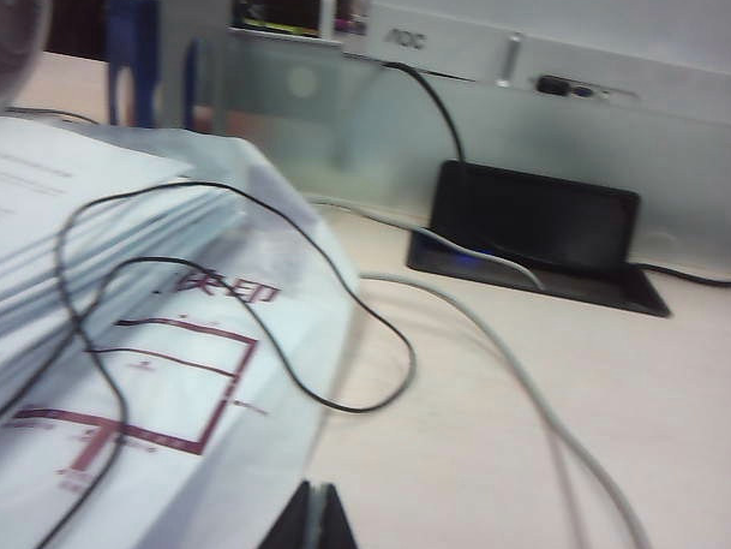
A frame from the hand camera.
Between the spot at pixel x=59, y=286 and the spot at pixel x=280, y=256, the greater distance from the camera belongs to the spot at pixel x=280, y=256.
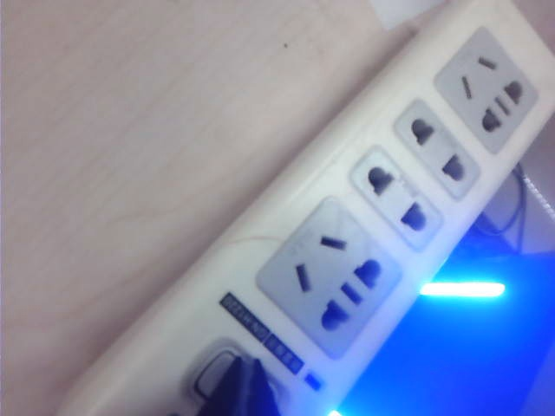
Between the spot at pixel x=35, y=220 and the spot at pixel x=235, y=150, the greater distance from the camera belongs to the spot at pixel x=235, y=150.
